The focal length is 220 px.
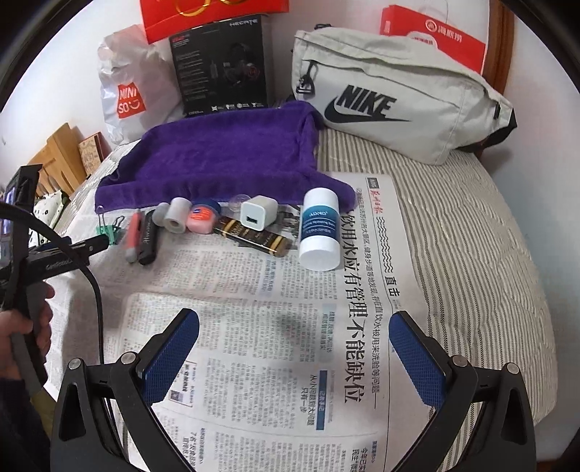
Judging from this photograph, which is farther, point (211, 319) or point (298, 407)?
point (211, 319)

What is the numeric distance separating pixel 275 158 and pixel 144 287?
0.238 meters

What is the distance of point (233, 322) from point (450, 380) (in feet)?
0.504

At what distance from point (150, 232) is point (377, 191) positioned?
27.5 centimetres

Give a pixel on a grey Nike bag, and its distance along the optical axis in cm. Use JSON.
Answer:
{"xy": [394, 97], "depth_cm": 25.4}

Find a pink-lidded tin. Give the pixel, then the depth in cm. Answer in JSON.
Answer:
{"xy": [200, 218], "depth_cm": 22.0}

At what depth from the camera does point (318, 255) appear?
18.2 cm

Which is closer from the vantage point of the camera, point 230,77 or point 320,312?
point 320,312

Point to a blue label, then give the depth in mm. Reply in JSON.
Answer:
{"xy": [321, 230], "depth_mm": 186}

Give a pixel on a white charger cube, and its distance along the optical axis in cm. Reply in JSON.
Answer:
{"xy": [256, 216], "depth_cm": 21.2}

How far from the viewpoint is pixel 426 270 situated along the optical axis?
0.197 metres

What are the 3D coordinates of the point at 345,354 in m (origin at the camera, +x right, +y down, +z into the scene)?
(0.039, 0.083, 0.156)

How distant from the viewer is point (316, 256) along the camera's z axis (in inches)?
7.22

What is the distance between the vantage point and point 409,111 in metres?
0.254

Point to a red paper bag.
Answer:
[435,35]

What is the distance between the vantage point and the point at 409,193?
0.261 metres

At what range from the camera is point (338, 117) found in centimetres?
32.6

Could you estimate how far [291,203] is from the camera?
0.249m

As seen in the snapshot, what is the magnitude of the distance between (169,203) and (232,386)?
0.765 ft

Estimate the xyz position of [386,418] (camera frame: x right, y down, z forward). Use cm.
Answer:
(7.1, 13.2, 12.3)

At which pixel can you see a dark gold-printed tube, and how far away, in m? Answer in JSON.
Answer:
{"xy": [253, 238], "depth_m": 0.214}

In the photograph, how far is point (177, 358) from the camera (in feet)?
0.254

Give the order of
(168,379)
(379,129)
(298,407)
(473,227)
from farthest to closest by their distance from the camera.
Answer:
(379,129) → (473,227) → (298,407) → (168,379)
